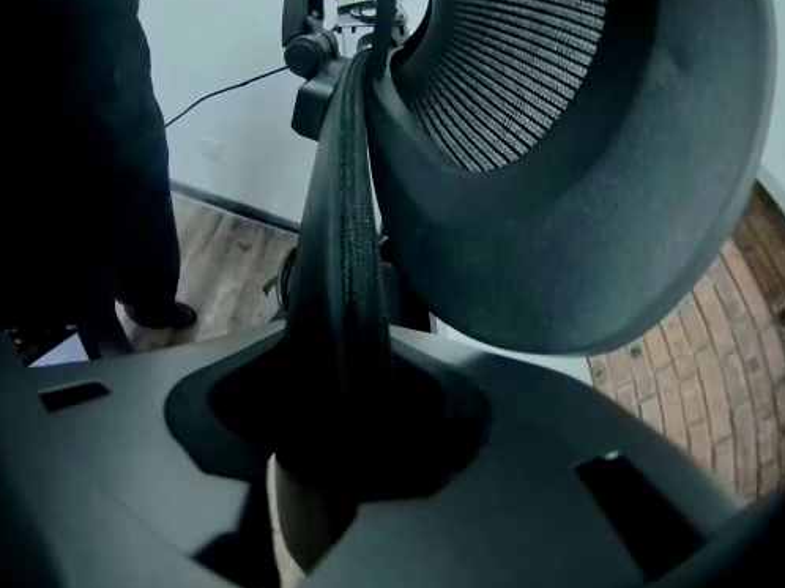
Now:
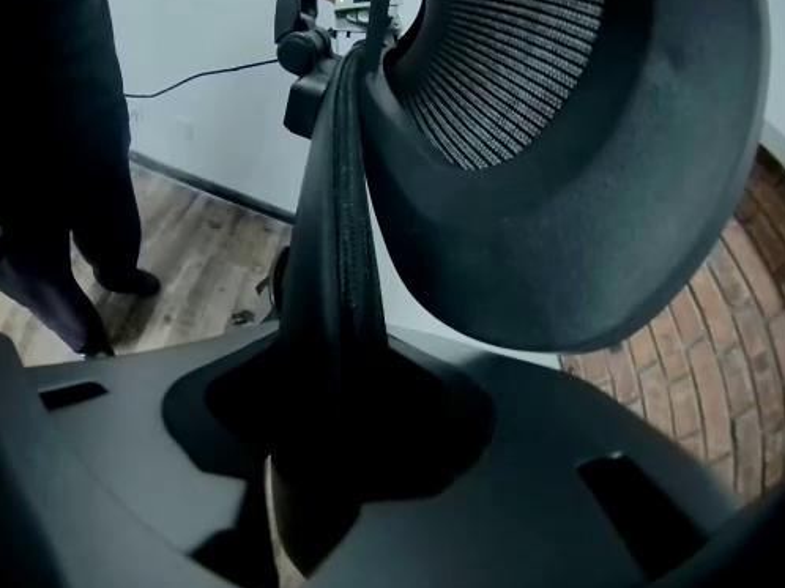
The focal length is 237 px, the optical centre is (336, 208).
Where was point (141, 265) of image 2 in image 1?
[178, 296]
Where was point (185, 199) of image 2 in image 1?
[211, 221]
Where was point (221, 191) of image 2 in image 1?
[247, 211]
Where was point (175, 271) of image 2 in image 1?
[211, 299]
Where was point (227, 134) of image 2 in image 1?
[258, 156]
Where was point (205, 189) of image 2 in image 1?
[231, 210]
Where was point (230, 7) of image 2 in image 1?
[267, 22]
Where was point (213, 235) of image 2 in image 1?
[244, 258]
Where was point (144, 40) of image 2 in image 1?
[162, 54]
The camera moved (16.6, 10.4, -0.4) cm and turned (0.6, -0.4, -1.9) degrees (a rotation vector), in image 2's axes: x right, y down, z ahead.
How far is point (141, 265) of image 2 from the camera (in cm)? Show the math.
In image 1: (178, 296)
Lens distortion: too large to triangulate
Depth ≈ 86.9 cm
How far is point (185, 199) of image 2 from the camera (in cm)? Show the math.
In image 1: (211, 221)
Lens distortion: too large to triangulate
Depth ≈ 114.9 cm
